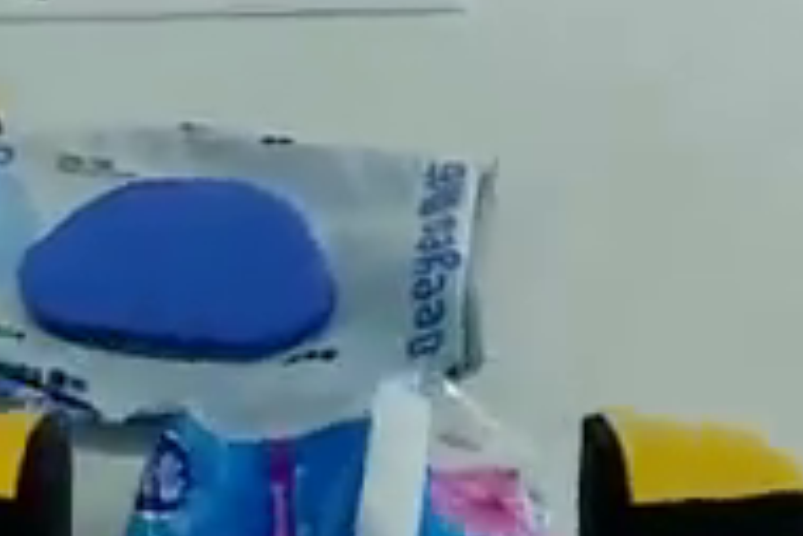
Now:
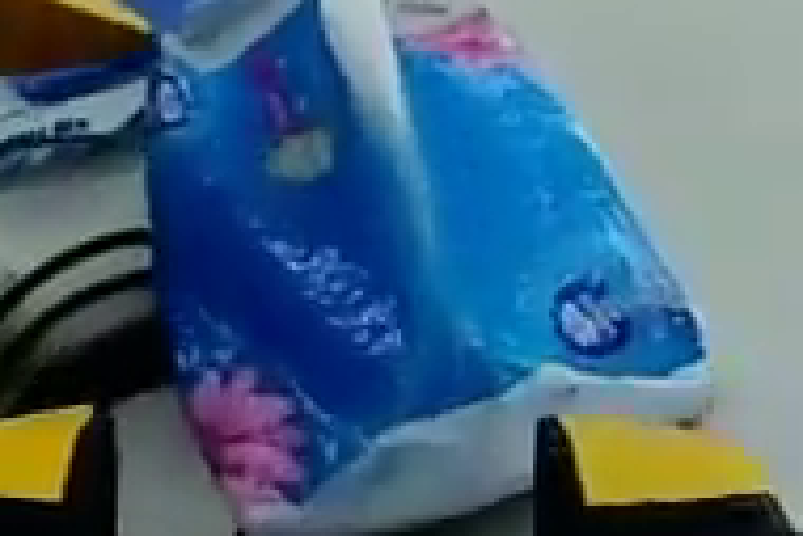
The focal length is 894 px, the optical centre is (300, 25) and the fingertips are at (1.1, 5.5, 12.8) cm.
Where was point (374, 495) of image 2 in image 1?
out of view
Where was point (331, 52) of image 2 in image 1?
[355, 528]
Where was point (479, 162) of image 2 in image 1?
out of view
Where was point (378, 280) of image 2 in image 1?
out of view
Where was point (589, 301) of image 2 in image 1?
out of view
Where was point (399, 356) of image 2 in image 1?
out of view
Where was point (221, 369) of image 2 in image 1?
out of view
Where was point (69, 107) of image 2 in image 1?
[70, 356]
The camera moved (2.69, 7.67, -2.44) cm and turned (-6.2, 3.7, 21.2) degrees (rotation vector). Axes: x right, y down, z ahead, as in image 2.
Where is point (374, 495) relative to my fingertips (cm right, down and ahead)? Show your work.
In image 1: out of view, so can't triangulate
Estimated depth ~ 15.4 cm
Right of the camera ~ 1.4 cm
Down from the camera ~ 9.0 cm
From the fingertips = (right, down, depth) - fingertips = (1.4, 9.0, 15.4) - (1.1, 5.5, 12.8) = (0.3, 3.5, 2.6) cm
Between the fingers? no
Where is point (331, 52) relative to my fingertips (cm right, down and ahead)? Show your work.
In image 1: (355, 528)
Lens distortion: too large to triangulate
Estimated depth ~ 21.4 cm
Right of the camera = (x - centre x) * depth / focal length = (331 - 300) * 21.4 / 894 = 0.7 cm
Down from the camera = (y - centre y) * depth / focal length = (52 - 25) * 21.4 / 894 = 0.6 cm
From the fingertips = (right, down, depth) - fingertips = (0.7, 0.6, 21.4) - (1.1, 5.5, 12.8) = (-0.4, -4.9, 8.6) cm
Between the fingers? no
